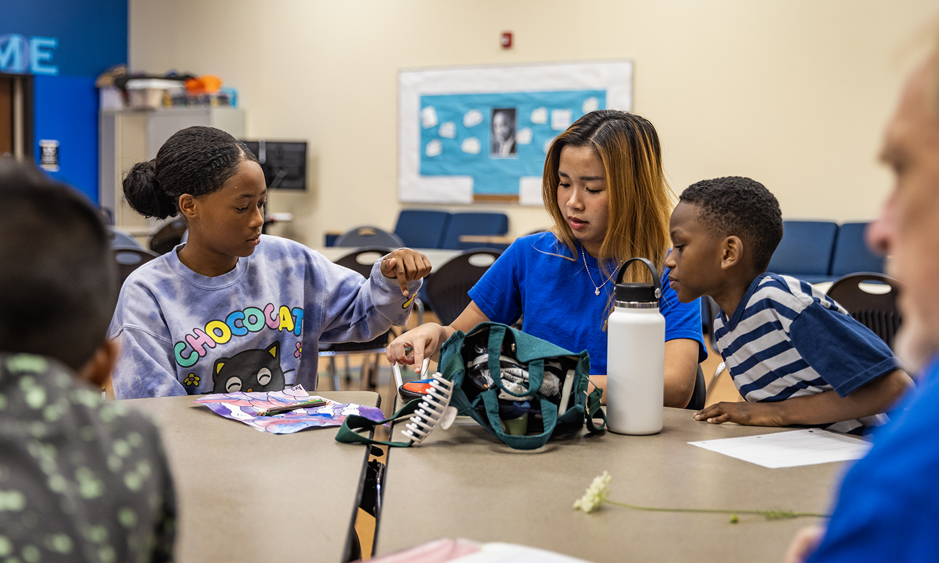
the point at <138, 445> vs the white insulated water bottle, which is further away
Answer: white insulated water bottle
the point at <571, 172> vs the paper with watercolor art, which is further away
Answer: point at <571, 172>
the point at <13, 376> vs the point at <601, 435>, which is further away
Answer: point at <601, 435>
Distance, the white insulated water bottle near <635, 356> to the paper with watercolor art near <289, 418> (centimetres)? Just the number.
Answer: 60
